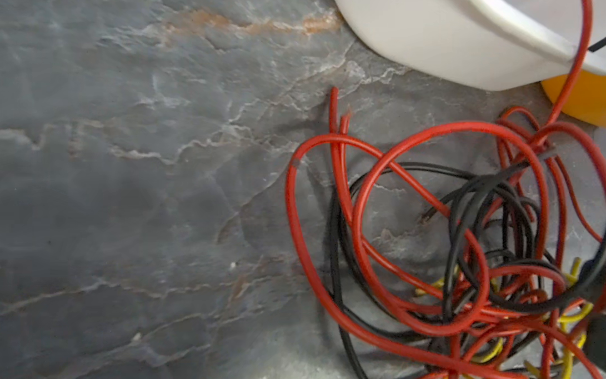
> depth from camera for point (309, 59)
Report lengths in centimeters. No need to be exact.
That's 16 cm.
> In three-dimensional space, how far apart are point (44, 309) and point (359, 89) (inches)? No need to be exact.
Around 5 in.
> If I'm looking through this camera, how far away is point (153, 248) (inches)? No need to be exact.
I'd say 5 in.
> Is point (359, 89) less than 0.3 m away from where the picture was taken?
yes
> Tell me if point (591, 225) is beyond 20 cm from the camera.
yes
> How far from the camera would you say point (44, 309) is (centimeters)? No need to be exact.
It's roughly 11 cm from the lens.
